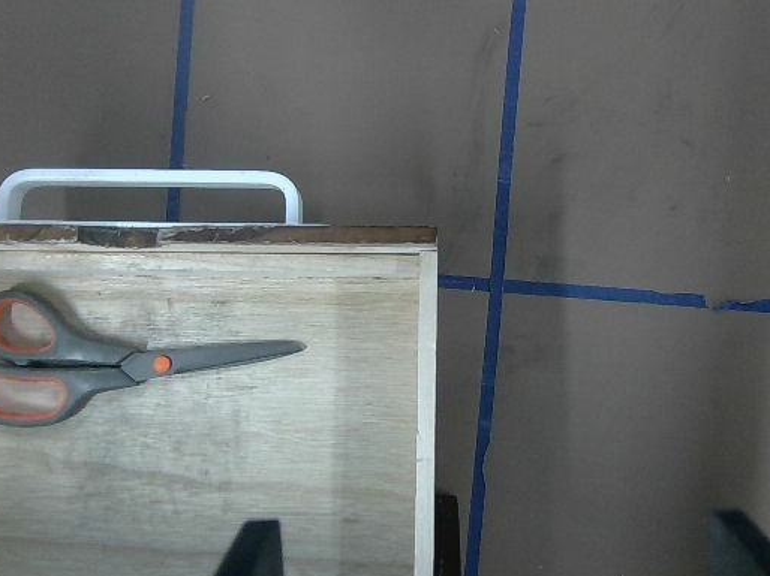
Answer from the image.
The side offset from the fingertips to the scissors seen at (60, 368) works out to 9.1 in left.
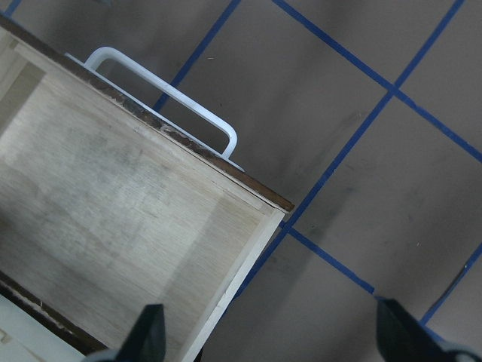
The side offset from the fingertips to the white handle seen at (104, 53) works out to 5.8 in left.
